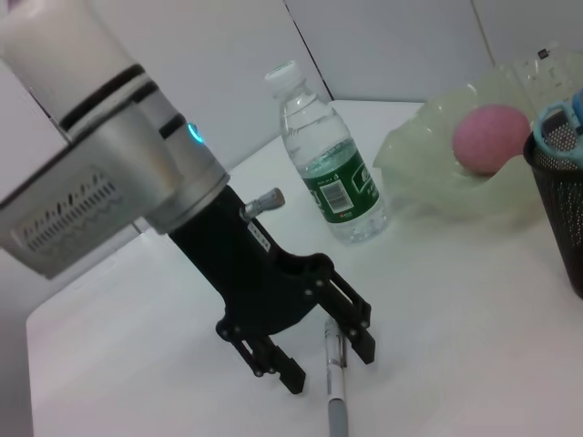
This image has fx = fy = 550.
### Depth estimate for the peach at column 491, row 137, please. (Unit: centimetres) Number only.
48.5

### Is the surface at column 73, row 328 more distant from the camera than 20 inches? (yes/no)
yes

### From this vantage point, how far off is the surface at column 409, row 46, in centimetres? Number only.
70.7

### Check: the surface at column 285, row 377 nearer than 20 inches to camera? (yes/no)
yes

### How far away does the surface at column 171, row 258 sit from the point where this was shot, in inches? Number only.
28.7

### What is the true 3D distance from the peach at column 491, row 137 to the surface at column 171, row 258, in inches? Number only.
17.0

